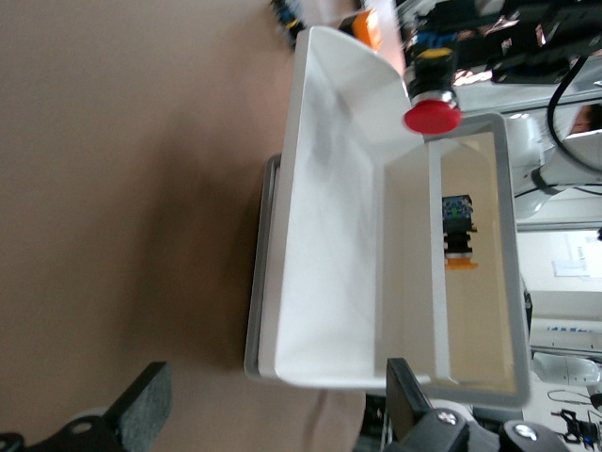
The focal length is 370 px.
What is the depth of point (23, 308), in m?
0.229
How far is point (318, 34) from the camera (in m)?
0.275
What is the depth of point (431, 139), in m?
0.403
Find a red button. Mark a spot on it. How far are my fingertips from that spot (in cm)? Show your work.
Where the fingertips would meet: pixel (281, 368), depth ≈ 16.4 cm
Red button: pixel (431, 117), depth ≈ 28.3 cm
Ahead = object depth − fingertip depth = 28.3 − 16.4 = 11.9 cm
Right of the fingertips ≈ 10.9 cm
Down from the fingertips ≈ -15.0 cm
Distance = √(ahead² + right² + down²) = √(11.9² + 10.9² + (-15.0)²) = 22.0 cm
